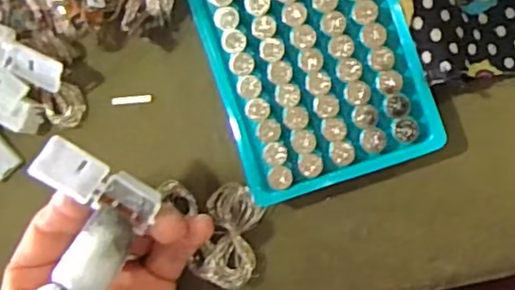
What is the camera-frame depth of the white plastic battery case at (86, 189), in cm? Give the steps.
Edges: (38, 154), (154, 219)
Physical span across the view ≈ 6.0 cm
Apparent span = √((154 - 38)² + (219 - 154)²) = 133 px
Focal length ≈ 600 px
Depth = focal length × physical span / apparent span = 600 × 6.0 / 133 = 27.1 cm
